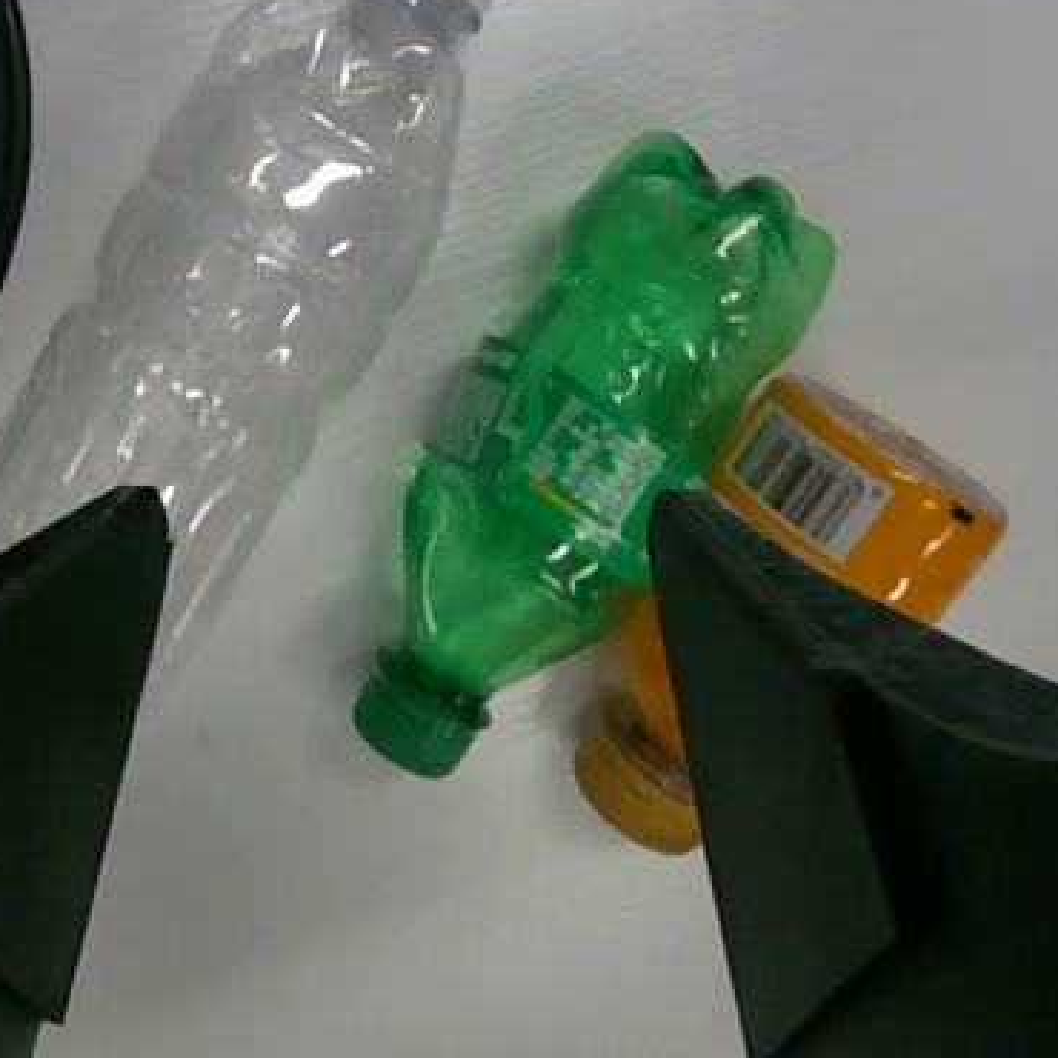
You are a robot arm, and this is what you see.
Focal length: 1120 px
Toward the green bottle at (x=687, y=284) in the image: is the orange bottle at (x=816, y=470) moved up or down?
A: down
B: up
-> B
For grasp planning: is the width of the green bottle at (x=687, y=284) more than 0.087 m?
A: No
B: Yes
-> A
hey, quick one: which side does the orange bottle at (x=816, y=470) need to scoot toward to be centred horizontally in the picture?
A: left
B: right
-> A
